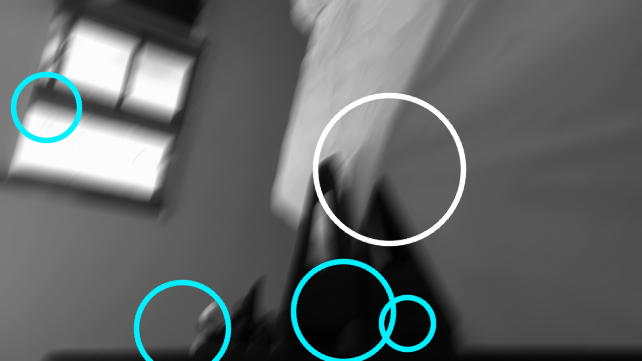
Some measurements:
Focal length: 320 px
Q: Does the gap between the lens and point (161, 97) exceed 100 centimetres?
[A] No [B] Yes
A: B
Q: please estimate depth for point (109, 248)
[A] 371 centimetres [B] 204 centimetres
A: B
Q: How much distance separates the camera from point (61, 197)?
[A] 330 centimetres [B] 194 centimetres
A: B
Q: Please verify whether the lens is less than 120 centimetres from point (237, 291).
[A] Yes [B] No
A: B
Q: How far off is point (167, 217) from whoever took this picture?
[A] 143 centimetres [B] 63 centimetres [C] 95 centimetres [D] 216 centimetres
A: D
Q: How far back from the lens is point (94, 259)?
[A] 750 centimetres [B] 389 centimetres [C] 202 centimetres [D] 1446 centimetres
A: C
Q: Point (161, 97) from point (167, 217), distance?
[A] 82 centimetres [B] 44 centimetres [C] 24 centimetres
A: A
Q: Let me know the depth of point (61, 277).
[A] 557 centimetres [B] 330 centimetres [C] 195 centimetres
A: C
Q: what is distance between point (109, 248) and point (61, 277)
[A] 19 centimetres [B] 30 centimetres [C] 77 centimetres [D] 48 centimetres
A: B
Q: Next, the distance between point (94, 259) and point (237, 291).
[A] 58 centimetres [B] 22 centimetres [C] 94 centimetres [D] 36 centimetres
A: C
